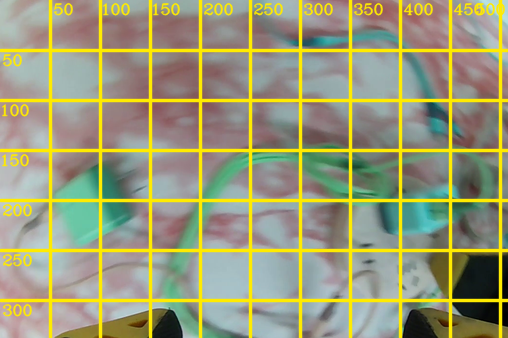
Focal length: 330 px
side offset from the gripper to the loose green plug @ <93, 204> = left by 11 cm
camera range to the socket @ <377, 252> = 23 cm
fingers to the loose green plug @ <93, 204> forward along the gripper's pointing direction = 9 cm
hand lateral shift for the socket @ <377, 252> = right by 7 cm
